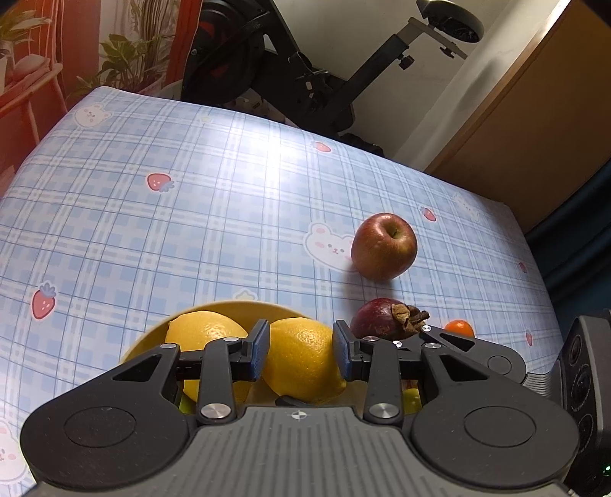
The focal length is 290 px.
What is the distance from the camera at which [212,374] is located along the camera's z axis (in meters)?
0.077

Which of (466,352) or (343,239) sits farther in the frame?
(343,239)

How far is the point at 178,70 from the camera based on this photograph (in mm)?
754

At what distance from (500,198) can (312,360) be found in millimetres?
651

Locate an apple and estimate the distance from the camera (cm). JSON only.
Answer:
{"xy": [384, 247], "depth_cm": 23.7}

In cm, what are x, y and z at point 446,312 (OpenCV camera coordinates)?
(16.2, 5.8, 29.7)

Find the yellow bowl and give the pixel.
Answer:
(229, 312)

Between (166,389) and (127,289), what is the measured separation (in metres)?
0.153

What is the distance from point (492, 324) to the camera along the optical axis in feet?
1.052

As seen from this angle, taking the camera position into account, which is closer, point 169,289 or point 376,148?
point 169,289

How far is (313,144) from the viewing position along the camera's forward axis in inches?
14.38

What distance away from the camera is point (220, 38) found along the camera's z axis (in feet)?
2.420

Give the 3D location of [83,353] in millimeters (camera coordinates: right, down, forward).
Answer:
(-159, 65, 150)

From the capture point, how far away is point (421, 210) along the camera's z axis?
0.376m

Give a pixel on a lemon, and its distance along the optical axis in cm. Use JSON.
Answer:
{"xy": [302, 359], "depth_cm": 14.1}

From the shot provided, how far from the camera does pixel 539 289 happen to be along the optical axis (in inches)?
17.07

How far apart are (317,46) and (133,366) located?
124.6 cm

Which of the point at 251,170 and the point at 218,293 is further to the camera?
the point at 251,170

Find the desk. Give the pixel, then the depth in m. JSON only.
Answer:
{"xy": [191, 214], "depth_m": 0.241}

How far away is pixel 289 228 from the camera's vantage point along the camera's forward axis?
0.896 ft

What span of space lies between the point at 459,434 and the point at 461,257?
0.368 m
